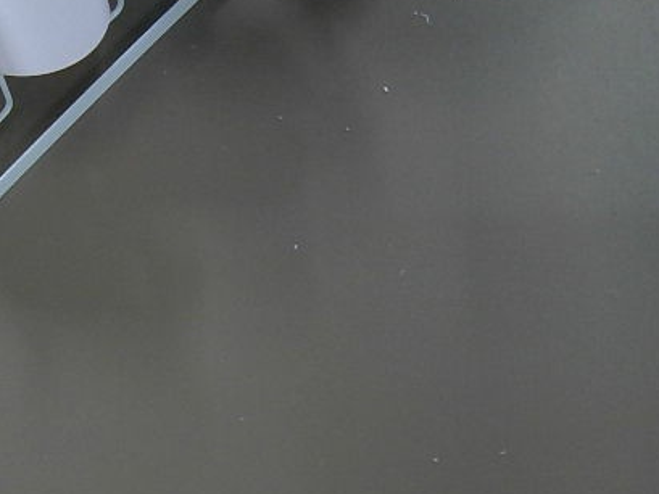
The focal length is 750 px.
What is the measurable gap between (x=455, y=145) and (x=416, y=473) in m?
0.185

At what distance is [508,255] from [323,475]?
0.158 m

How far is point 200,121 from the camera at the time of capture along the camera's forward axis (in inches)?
16.64

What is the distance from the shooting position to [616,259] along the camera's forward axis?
43.3 cm

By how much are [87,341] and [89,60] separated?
0.532 feet

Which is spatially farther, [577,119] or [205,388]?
[577,119]

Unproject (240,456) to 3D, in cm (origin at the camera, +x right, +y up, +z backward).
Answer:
(-4.4, -10.6, -37.1)

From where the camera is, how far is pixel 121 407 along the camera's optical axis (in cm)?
36.9

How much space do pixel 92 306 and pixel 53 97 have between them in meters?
0.123

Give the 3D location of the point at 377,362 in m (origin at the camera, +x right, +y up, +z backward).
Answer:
(0.025, -0.061, -0.396)

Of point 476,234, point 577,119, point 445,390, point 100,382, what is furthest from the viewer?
point 577,119

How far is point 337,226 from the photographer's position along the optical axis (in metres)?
0.416

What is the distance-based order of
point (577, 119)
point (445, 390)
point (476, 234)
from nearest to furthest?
point (445, 390), point (476, 234), point (577, 119)

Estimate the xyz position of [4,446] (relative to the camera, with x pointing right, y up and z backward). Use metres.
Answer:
(-0.161, -0.099, -0.354)

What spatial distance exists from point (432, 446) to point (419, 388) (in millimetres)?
30

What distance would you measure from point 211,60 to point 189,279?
132 millimetres

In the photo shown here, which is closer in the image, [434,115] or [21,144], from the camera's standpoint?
[21,144]

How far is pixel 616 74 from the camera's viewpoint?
46.9 centimetres

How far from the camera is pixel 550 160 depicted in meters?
0.446

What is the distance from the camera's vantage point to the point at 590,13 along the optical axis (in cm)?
48.0

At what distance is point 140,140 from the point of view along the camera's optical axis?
0.414 m

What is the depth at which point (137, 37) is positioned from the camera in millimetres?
431

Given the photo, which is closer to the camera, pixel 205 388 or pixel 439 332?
pixel 205 388
